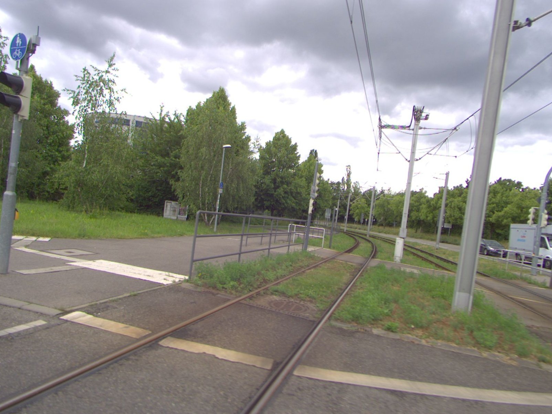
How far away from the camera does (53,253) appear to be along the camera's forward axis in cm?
805

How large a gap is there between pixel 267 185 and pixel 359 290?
29.1 m

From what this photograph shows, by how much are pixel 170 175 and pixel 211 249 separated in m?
18.8

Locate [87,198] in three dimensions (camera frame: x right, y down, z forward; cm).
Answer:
(-1028, -46, 1847)

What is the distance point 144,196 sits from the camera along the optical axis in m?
29.2

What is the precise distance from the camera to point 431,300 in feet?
26.3

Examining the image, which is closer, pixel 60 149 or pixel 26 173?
pixel 26 173

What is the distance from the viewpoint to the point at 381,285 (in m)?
8.80

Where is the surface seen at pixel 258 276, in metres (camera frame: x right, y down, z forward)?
(-0.43, 1.59, 7.99)

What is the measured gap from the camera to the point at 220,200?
21.3m

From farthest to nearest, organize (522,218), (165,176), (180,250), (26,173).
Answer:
1. (522,218)
2. (165,176)
3. (26,173)
4. (180,250)

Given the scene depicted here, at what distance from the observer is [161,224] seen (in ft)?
57.0

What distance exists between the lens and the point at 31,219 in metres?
12.4

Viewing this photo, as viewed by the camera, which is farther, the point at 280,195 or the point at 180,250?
the point at 280,195

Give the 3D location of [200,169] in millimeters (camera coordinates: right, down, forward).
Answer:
(-4520, -2117, 20272)

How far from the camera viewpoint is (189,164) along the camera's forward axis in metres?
20.5

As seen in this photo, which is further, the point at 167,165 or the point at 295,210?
the point at 295,210

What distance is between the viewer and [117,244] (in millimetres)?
10747

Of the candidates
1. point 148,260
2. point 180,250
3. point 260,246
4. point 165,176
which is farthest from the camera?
point 165,176

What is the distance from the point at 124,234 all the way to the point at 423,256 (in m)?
22.2

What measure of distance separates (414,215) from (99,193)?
230 feet

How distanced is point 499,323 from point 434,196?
7193 cm

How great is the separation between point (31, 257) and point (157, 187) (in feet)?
76.5
